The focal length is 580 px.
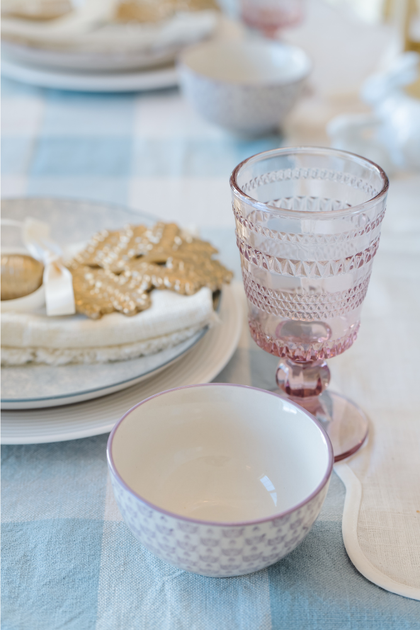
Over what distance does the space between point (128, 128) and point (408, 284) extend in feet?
1.63

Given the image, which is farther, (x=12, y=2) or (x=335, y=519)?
(x=12, y=2)

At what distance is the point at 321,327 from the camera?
403 millimetres

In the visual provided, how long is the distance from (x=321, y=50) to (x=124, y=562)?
1071 millimetres

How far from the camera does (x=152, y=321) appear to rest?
0.43 meters

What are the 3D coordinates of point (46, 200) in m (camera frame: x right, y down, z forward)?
(-0.17, -0.12, 0.61)

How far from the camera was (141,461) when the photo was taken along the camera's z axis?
345mm

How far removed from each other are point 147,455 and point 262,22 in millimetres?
955

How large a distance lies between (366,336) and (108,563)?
306mm

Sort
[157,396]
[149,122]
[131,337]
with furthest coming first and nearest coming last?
1. [149,122]
2. [131,337]
3. [157,396]

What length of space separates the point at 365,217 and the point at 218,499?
0.62 feet

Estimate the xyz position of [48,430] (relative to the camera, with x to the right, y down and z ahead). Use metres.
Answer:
(-0.11, 0.08, 0.40)

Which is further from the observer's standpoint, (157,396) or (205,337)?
(205,337)

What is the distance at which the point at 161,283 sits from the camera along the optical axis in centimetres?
46

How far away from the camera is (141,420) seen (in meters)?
0.34

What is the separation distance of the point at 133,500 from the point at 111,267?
25 cm

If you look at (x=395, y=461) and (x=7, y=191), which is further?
(x=7, y=191)

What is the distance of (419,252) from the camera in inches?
25.2

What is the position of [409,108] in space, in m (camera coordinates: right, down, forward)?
(0.24, -0.24, 0.69)

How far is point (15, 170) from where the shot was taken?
0.76 meters

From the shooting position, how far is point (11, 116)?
89 centimetres

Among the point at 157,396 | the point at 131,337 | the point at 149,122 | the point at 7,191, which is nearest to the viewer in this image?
the point at 157,396

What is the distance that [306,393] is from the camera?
420 mm
